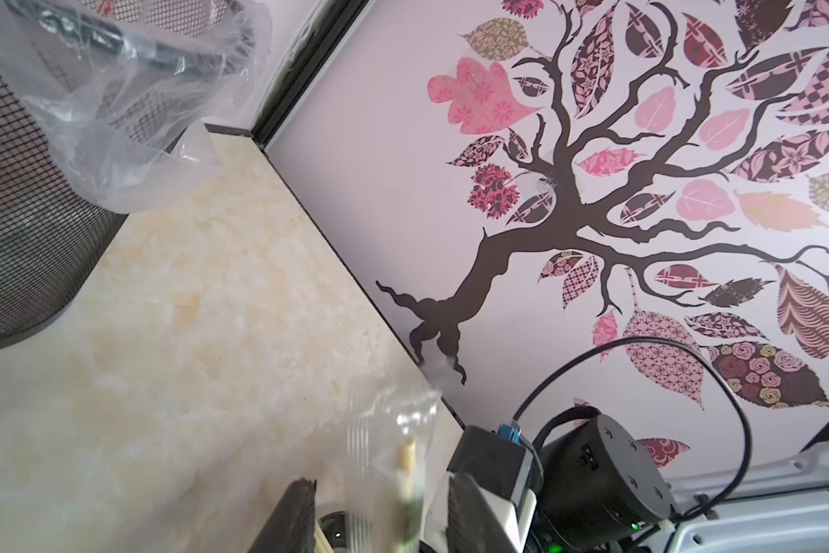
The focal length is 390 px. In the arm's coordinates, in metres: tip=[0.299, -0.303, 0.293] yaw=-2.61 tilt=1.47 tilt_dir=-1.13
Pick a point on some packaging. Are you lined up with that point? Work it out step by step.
Packaging: at (124, 41)
Spot straight below the gripper: (366, 507)
Gap right in the image: about -0.127 m
Gap up in the image: about 0.121 m
Image right, in the arm's axes = (cos(yaw), sin(yaw)) = (cos(-2.61), sin(-2.61)) = (-0.862, -0.507)
Image up, in the arm's axes = (-sin(yaw), cos(yaw)) = (0.507, -0.862)
Move = gap right * image right + gap up * image up = -0.127 * (-0.862, -0.507) + 0.121 * (0.507, -0.862) = (0.171, -0.040) m
Goal = tip + move = (0.299, -0.303) + (0.171, -0.040) = (0.470, -0.343) m
Distance to move = sqrt(0.171^2 + (-0.040)^2) = 0.176 m
Lined up (within 0.02 m)? 0.176 >= 0.02, so no
